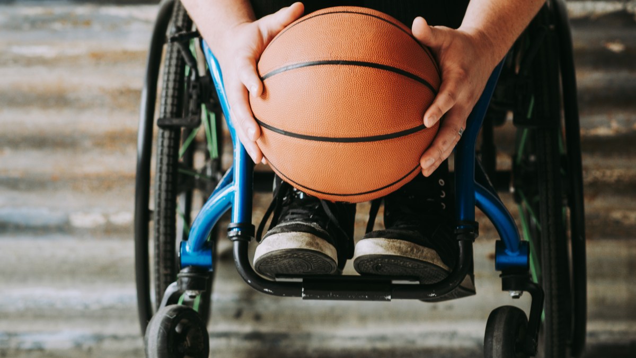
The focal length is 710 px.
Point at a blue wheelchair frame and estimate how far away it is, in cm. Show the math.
Position in the image: (465, 216)
Edge pixels: (197, 216), (513, 221)
Apparent size = sqrt((513 - 197)^2 + (221 - 216)^2) = 316 px
Physical size ≈ 45.3 cm
Depth = focal length * physical size / apparent size = 710 * 45.3 / 316 = 101.8 cm
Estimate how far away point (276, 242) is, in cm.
96.6
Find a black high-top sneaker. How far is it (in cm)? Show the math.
Position in the image: (416, 234)
Edge pixels: (399, 275), (445, 162)
Apparent size = sqrt((445 - 399)^2 + (275 - 162)^2) = 122 px
Physical size ≈ 17.5 cm
Depth = focal length * physical size / apparent size = 710 * 17.5 / 122 = 101.8 cm
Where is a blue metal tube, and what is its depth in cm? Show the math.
Position in the image: (238, 149)
Edge pixels: (204, 41), (250, 222)
Apparent size = sqrt((250 - 204)^2 + (222 - 41)^2) = 187 px
Physical size ≈ 26.6 cm
Depth = focal length * physical size / apparent size = 710 * 26.6 / 187 = 101.0 cm
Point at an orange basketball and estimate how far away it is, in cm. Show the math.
Position in the image: (345, 104)
Edge pixels: (337, 199), (353, 6)
Apparent size = sqrt((353 - 337)^2 + (199 - 6)^2) = 194 px
Physical size ≈ 24.3 cm
Depth = focal length * physical size / apparent size = 710 * 24.3 / 194 = 88.9 cm
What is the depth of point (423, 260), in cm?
96.5
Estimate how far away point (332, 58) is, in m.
0.87
